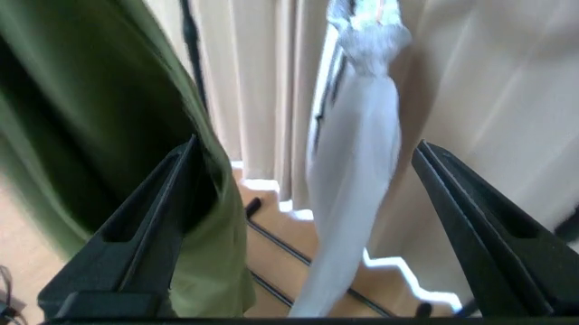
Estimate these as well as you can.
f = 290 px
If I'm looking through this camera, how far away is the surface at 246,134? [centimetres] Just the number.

98.1

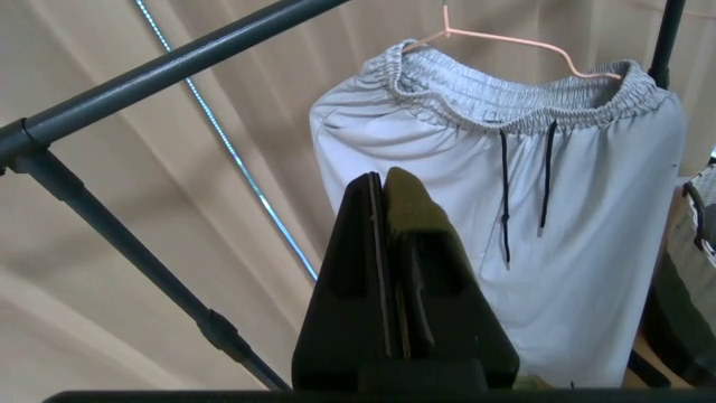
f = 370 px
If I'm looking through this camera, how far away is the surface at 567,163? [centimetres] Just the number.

36.4

